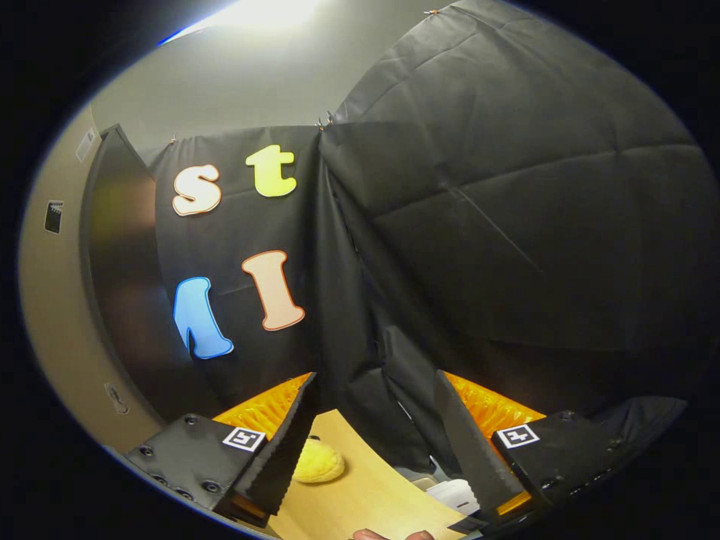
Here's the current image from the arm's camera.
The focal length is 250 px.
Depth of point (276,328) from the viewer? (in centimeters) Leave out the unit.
81.8

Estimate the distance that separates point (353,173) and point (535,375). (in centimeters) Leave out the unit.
84.8

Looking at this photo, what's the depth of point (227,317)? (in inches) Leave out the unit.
28.6

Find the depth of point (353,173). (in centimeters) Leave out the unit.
75.9

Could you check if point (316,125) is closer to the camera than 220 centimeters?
Yes

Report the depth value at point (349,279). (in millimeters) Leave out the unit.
917

